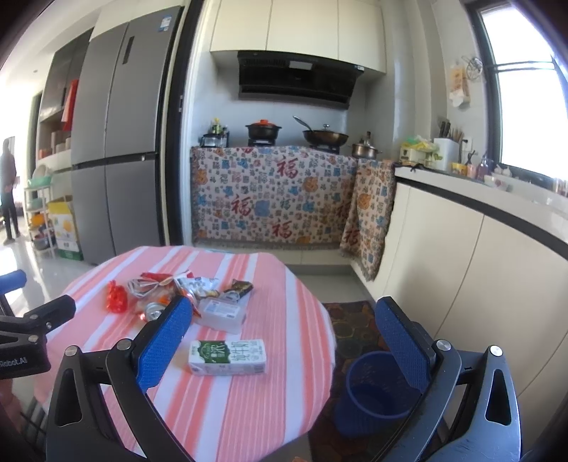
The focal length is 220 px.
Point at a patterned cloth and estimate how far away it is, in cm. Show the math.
Pixel: (279, 196)
Opposite edges: (272, 247), (274, 147)
Apparent size = √((274 - 272)² + (247 - 147)²) = 100 px
Physical size ≈ 57.2 cm
Distance = focal length × physical size / apparent size = 220 × 57.2 / 100 = 125.8 cm
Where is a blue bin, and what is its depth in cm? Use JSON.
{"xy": [377, 397], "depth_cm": 58.9}
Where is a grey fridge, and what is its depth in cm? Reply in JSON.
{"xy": [115, 132], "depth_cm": 92.4}
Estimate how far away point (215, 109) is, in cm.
144.4
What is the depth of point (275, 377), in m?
0.281
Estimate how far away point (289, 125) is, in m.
1.548
